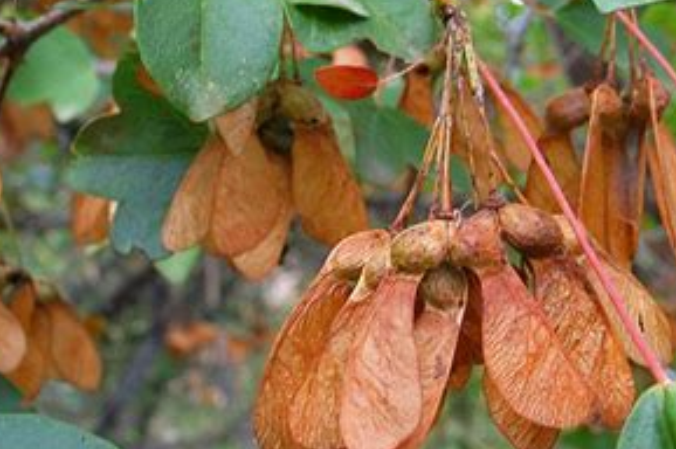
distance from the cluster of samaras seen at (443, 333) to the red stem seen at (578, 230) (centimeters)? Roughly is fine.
Roughly 2cm.
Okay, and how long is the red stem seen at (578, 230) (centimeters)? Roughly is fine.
Roughly 4cm.
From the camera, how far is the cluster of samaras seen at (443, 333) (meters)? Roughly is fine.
Roughly 0.21m.
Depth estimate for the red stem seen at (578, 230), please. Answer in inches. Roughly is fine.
Roughly 8in.
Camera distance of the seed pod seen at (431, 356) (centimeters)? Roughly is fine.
Roughly 21cm.
